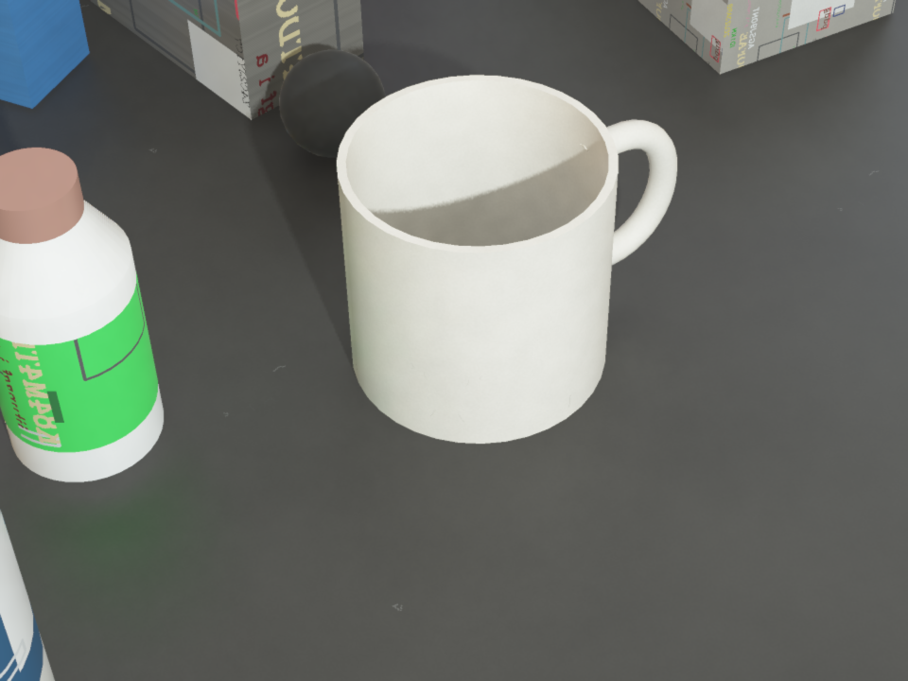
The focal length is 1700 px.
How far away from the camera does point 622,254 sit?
616mm

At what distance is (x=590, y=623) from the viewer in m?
0.53

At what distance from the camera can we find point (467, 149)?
603mm

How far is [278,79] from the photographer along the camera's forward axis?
70.9 cm

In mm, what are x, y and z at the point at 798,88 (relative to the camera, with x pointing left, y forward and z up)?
(-146, 721, 107)

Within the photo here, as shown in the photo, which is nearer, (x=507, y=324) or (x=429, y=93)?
(x=507, y=324)

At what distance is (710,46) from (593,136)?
0.591 feet

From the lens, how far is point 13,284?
20.33 inches

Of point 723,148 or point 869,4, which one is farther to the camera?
point 869,4

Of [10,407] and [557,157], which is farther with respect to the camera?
[557,157]

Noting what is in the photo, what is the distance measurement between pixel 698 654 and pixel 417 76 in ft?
1.02

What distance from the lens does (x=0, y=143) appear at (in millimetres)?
703

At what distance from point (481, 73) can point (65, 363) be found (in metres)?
0.27

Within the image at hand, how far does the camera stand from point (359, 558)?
54.7 centimetres

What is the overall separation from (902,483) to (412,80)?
0.28m

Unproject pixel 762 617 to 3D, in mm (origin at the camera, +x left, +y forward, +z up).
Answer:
(-96, 529, -86)

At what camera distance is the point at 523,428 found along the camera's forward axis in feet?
1.90
